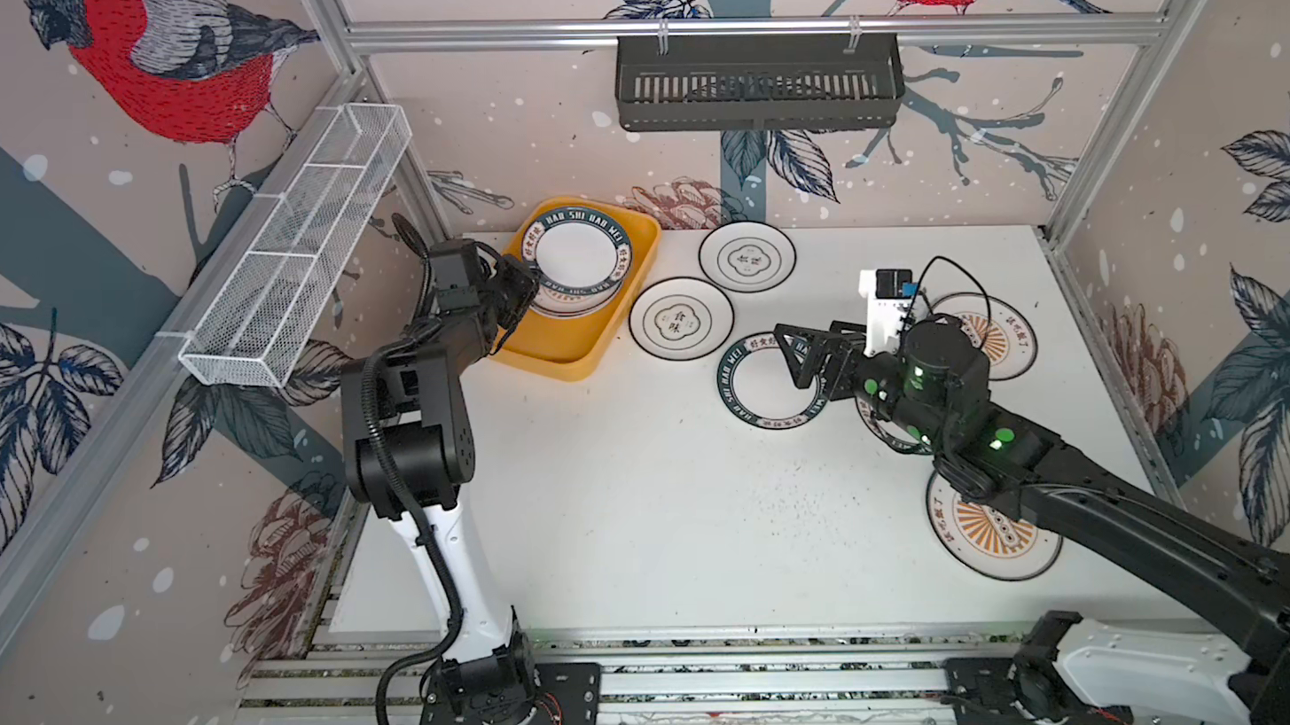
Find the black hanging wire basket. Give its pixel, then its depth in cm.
(856, 81), 95.4 cm
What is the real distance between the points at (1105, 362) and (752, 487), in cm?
66.0
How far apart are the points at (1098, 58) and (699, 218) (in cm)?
70.6
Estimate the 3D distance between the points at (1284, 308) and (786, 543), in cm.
66.1
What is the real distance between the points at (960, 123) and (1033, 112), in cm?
11.8
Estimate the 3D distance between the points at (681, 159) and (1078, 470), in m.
0.81
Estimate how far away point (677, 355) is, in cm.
104.4
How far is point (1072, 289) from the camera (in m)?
1.21
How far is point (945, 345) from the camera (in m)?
0.57
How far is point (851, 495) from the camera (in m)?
0.91
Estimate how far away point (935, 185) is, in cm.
120.0
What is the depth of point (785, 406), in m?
0.98
